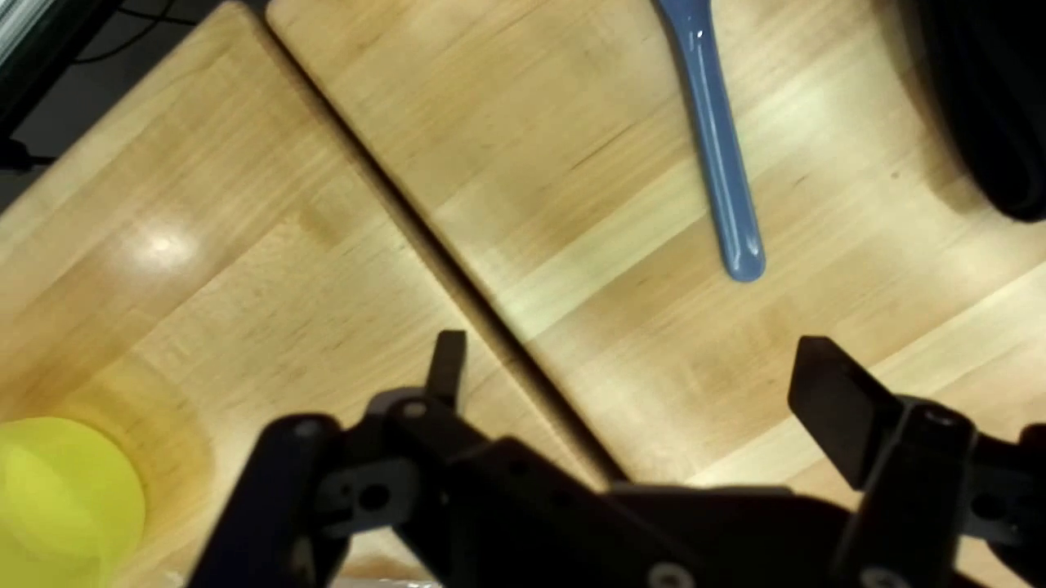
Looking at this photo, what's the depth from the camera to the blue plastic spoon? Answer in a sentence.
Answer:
The distance from the camera to the blue plastic spoon is 26.4 centimeters.
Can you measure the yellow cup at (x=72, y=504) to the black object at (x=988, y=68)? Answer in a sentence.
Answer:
Measured point to point, the yellow cup at (x=72, y=504) and the black object at (x=988, y=68) are 44.5 centimeters apart.
